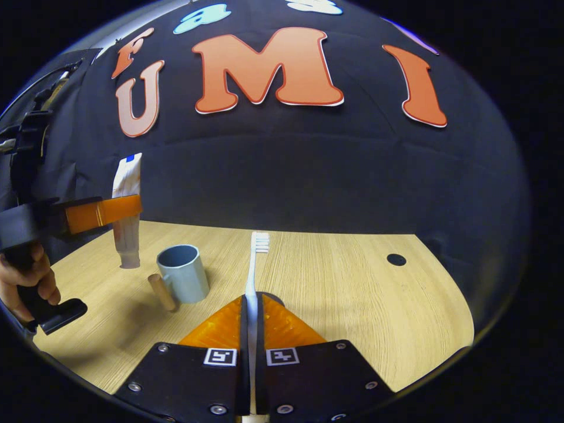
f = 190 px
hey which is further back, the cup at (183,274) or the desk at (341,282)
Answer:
The desk.
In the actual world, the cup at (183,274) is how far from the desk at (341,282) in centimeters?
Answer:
29.8 centimetres.
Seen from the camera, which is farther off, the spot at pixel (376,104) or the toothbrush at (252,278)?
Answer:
The spot at pixel (376,104).
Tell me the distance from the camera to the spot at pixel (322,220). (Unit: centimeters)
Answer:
53.2 centimetres.
